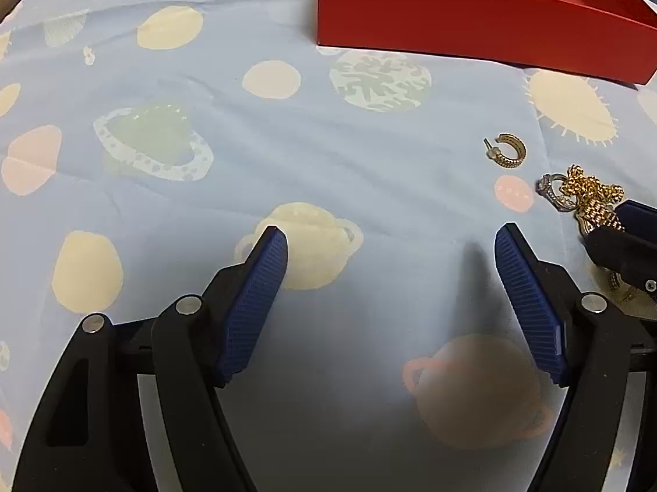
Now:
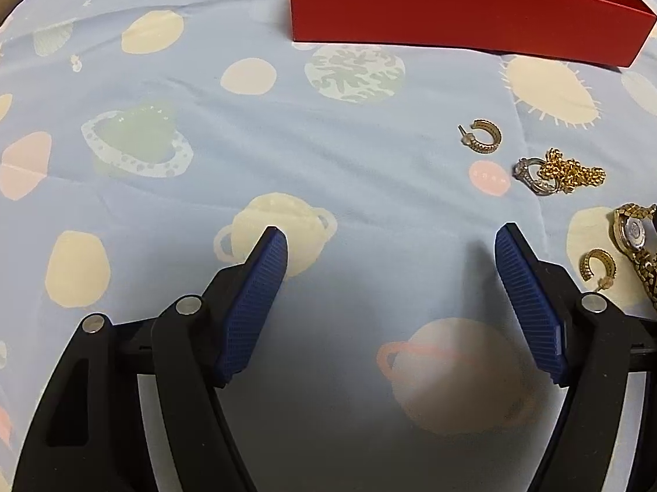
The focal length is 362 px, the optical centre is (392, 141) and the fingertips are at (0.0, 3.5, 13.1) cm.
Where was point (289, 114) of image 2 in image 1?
[310, 120]
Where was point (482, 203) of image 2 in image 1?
[501, 217]
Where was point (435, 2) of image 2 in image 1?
[463, 13]
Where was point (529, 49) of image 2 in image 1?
[550, 63]
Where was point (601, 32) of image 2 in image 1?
[620, 48]
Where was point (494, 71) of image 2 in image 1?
[517, 85]
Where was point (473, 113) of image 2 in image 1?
[498, 127]
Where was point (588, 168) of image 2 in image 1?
[607, 185]
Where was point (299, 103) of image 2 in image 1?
[322, 110]
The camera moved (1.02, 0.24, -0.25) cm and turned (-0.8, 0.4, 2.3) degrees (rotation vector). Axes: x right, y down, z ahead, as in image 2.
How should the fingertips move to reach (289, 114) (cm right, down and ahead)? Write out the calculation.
Same point in image 1: (310, 120)
Lens distortion: too large to triangulate
Depth by eye ≈ 16.2 cm
Right of the camera ≈ -4.8 cm
Down from the camera ≈ -1.3 cm
From the fingertips = (right, down, depth) - fingertips = (-4.8, -1.3, 16.2) - (0.0, 3.5, 13.1) = (-4.8, -4.8, 3.1) cm
Would the fingertips close on that exact spot? no
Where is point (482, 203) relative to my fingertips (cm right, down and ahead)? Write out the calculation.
Same point in image 1: (501, 217)
Lens distortion: too large to triangulate
Depth by eye ≈ 14.6 cm
Right of the camera = (x - centre x) · depth / focal length = (482 - 392) · 14.6 / 362 = 3.6 cm
Down from the camera = (y - centre y) · depth / focal length = (203 - 141) · 14.6 / 362 = 2.5 cm
From the fingertips = (right, down, depth) - fingertips = (3.6, 2.5, 14.6) - (0.0, 3.5, 13.1) = (3.6, -1.0, 1.5) cm
Would the fingertips close on that exact spot? no
